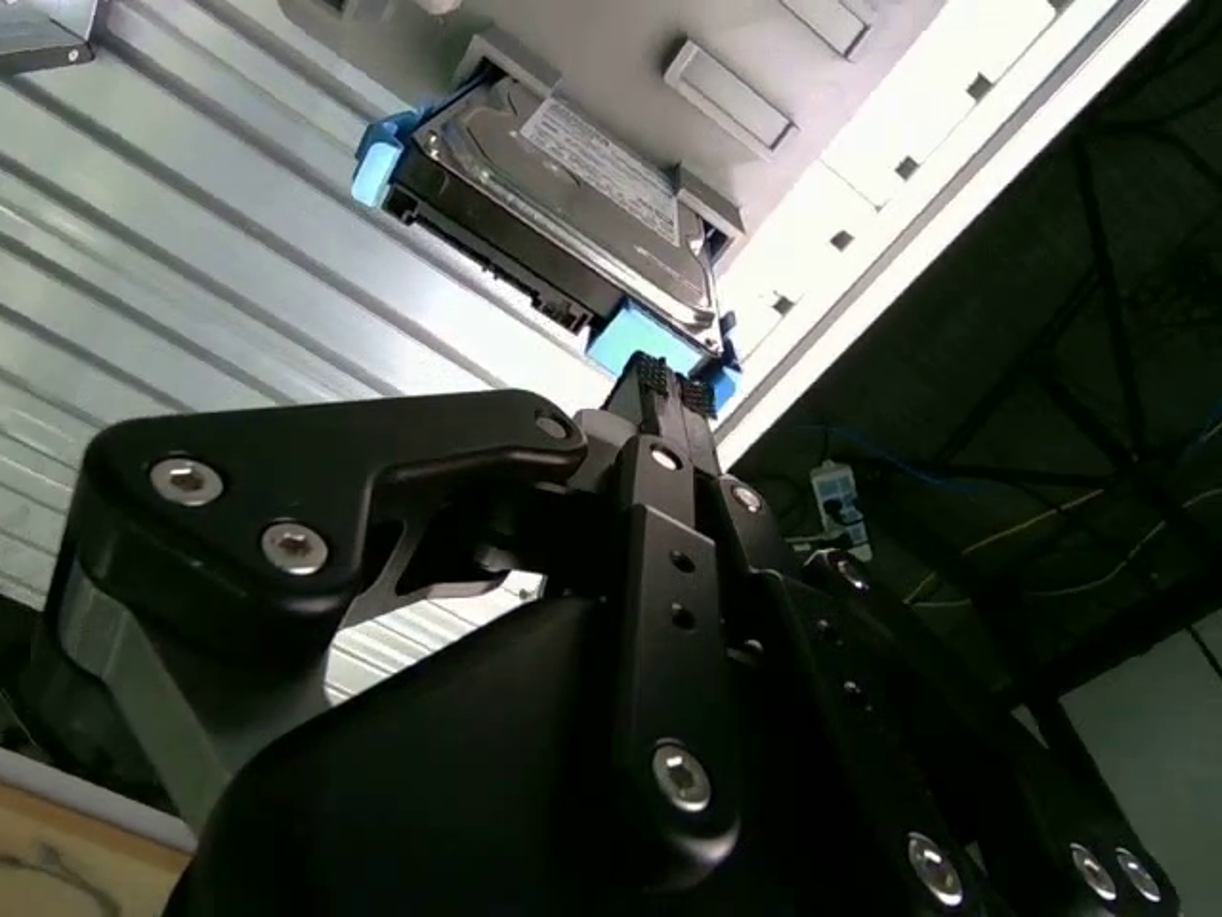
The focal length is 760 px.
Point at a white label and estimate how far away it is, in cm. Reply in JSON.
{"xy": [554, 128], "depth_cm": 25.7}
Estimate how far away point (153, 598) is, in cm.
6.9
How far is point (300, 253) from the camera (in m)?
0.362
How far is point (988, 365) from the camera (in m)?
1.237
